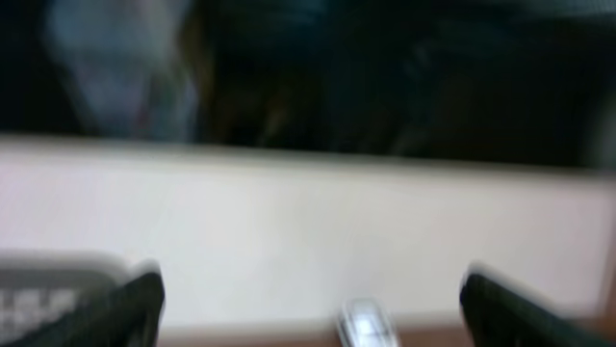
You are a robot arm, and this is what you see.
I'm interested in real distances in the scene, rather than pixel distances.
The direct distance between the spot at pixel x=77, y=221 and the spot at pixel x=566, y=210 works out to 46 inches.
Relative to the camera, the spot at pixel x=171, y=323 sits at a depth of 25 inches.
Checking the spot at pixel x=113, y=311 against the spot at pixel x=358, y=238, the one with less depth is the spot at pixel x=113, y=311.
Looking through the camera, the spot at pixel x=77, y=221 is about 22 inches away.
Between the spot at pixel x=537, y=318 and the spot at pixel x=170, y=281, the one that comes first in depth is the spot at pixel x=537, y=318.
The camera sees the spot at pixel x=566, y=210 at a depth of 33 inches.
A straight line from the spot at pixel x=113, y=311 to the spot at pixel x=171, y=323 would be 26 inches long.
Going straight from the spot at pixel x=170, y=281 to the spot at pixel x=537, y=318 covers 26 inches.
